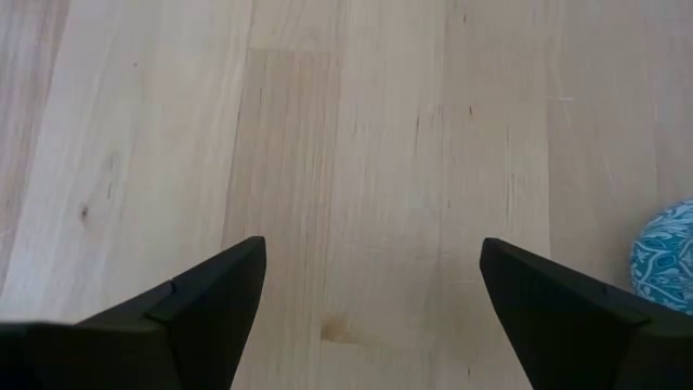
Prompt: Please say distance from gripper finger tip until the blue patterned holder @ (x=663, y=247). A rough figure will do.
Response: 11 centimeters

